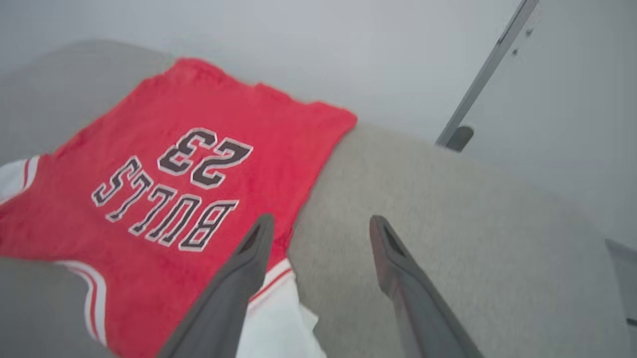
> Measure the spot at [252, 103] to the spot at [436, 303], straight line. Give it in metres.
0.389
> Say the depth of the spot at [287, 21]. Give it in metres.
0.536
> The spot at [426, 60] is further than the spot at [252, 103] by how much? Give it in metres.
0.089
